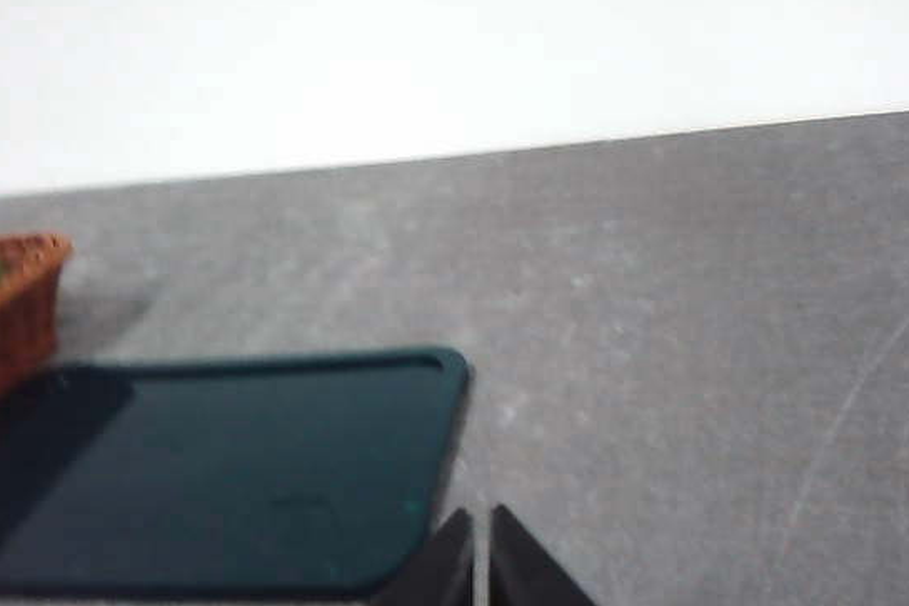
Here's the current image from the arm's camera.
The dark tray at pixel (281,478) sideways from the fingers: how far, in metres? 0.089 m to the left.
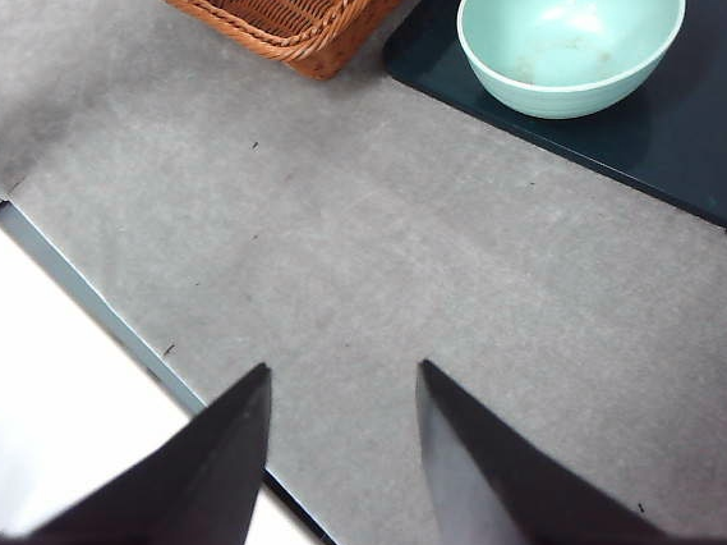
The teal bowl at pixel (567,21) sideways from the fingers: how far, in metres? 0.148 m to the right.
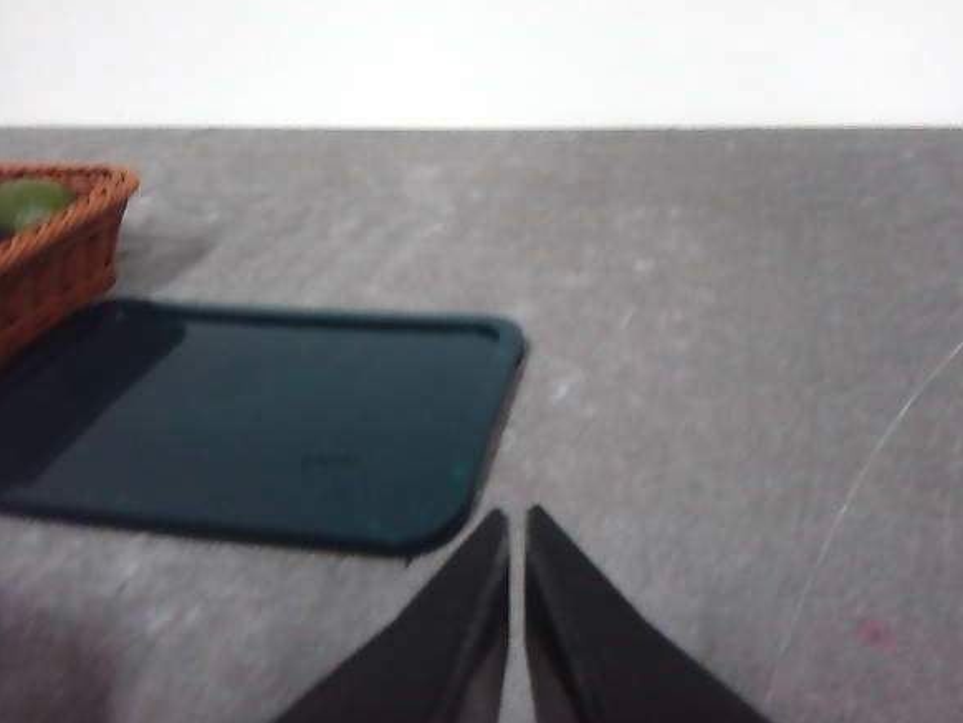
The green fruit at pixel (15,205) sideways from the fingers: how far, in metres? 0.287 m to the left.
